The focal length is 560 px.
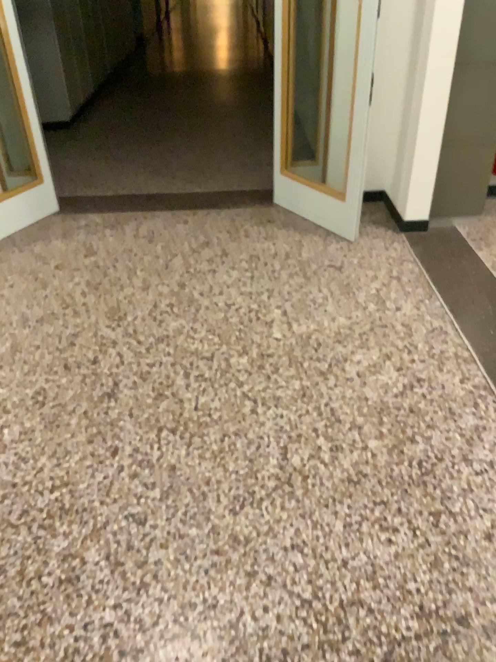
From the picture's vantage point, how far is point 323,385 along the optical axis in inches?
104

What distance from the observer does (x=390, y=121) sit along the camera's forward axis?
4.07 meters

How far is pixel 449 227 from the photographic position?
4008mm

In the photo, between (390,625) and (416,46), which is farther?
(416,46)

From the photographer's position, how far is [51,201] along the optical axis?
14.2 feet

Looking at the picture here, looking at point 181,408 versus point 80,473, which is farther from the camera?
point 181,408

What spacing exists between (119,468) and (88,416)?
359mm

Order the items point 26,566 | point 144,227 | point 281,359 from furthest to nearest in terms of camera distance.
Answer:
point 144,227, point 281,359, point 26,566

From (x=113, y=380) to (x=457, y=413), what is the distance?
1.60 metres

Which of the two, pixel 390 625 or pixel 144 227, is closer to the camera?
pixel 390 625

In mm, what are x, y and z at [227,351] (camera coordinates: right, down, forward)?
(-101, 144, 2873)

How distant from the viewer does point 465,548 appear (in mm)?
1924

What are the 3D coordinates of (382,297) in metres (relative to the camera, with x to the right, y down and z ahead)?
(0.79, -0.15, 3.25)

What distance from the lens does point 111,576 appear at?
1875mm

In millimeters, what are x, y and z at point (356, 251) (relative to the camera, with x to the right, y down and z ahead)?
(735, -489, 3732)

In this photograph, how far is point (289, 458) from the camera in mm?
2279

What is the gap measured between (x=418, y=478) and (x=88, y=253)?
2.65 m

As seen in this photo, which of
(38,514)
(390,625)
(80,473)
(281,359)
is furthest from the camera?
(281,359)

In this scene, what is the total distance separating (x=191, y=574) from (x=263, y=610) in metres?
0.27

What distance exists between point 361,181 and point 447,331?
4.76ft

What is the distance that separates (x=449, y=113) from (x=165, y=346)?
7.80 feet

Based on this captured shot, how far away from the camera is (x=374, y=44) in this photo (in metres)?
3.61

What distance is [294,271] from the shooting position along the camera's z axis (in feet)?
11.6
